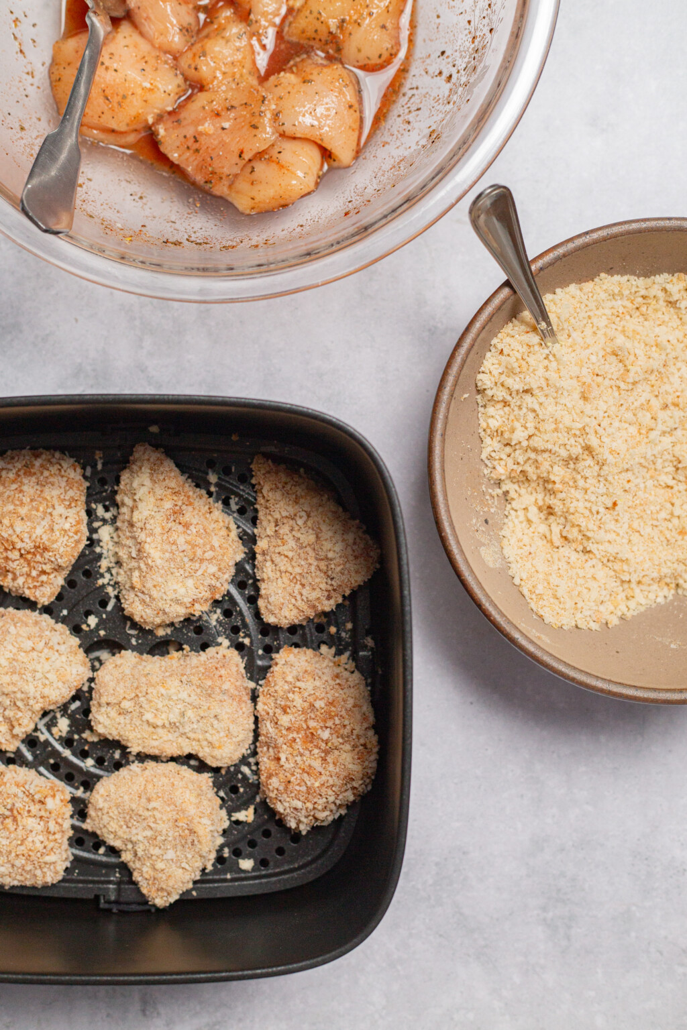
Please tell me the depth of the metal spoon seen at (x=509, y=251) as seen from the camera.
41.6 centimeters

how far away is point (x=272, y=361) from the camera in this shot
46.9 centimeters

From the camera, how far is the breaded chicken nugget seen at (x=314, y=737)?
45.1 centimeters

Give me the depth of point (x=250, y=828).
45.8 centimeters

